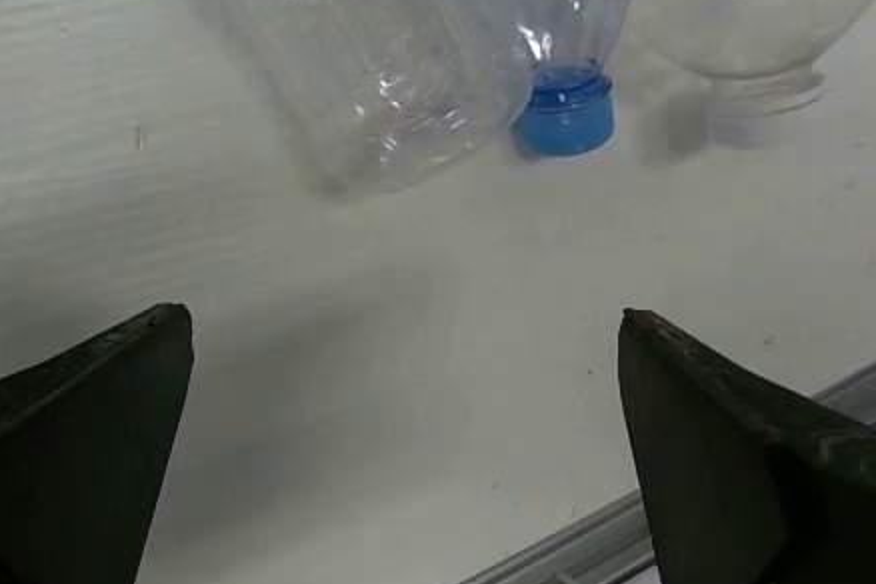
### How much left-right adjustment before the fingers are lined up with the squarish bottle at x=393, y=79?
Left: 0.7 centimeters.

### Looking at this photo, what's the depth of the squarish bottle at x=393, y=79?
26.0 centimeters.

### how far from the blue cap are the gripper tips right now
13.9 centimeters.

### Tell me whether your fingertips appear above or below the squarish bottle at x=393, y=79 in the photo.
Below.

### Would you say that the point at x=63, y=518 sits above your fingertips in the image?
No.

